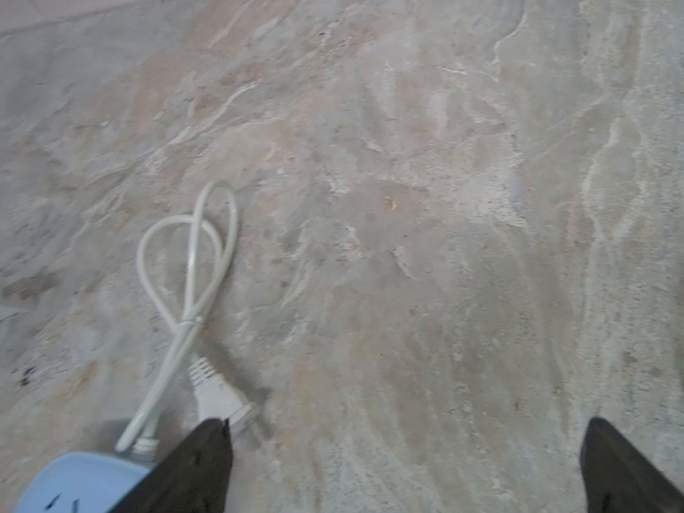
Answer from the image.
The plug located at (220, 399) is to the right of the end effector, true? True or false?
False
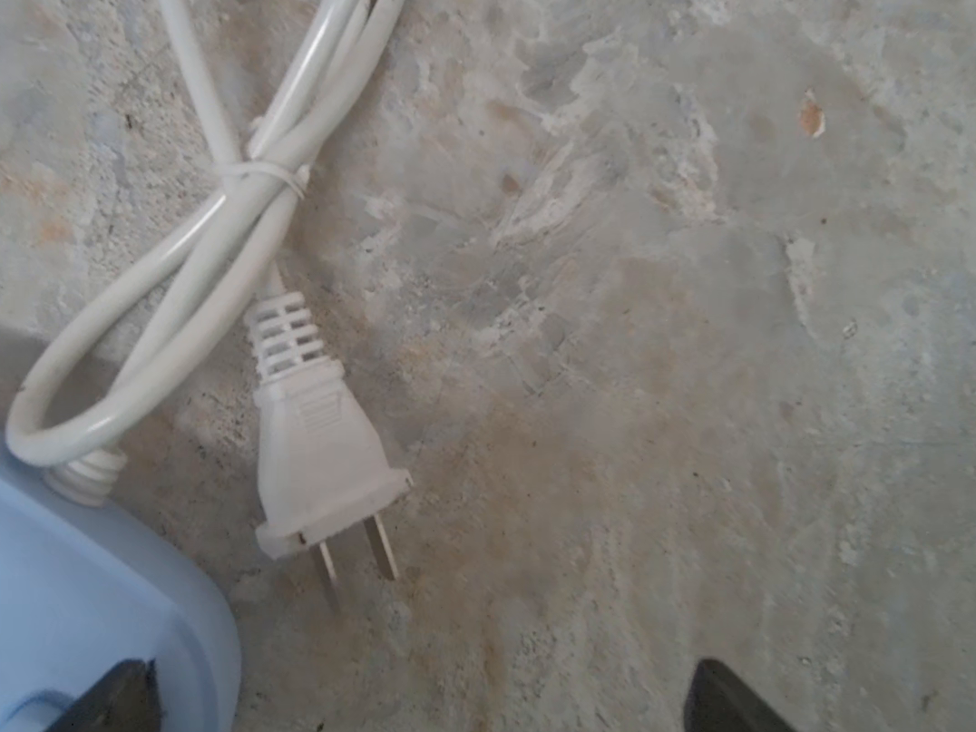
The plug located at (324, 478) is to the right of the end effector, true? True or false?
False
